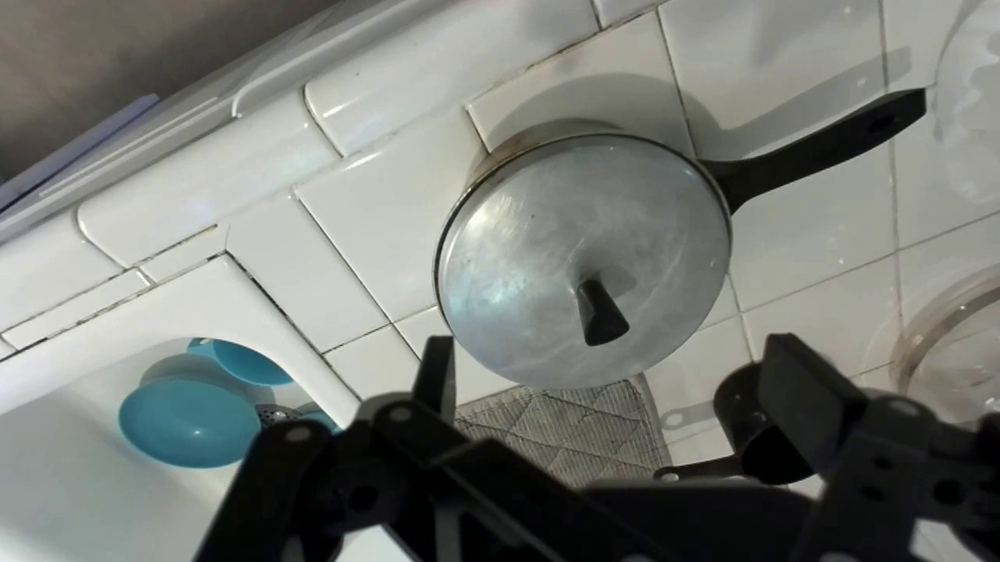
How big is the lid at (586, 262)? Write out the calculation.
Real size ≈ 15.0 cm
Edges: (451, 215), (711, 306)
Size in pixels = sqrt((711 - 451)^2 + (306 - 215)^2) = 275 px
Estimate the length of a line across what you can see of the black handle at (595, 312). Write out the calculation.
Real size ≈ 1.8 cm
Edges: (581, 319), (614, 303)
Size in pixels = sqrt((614 - 581)^2 + (319 - 303)^2) = 37 px
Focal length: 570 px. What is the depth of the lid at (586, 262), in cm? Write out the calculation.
Distance from the camera = focal length * real size / size in pixels = 570 * 15.0 / 275 = 31.1 cm
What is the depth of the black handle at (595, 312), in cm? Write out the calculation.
Distance from the camera = focal length * real size / size in pixels = 570 * 1.8 / 37 = 27.7 cm
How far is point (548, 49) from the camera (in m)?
0.30
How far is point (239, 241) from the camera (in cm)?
34.5
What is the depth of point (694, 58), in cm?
30.9
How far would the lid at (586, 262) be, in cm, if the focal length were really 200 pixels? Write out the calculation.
Distance from the camera = focal length * real size / size in pixels = 200 * 15.0 / 275 = 10.9 cm
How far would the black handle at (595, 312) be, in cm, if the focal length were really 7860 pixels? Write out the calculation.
Distance from the camera = focal length * real size / size in pixels = 7860 * 1.8 / 37 = 382.4 cm
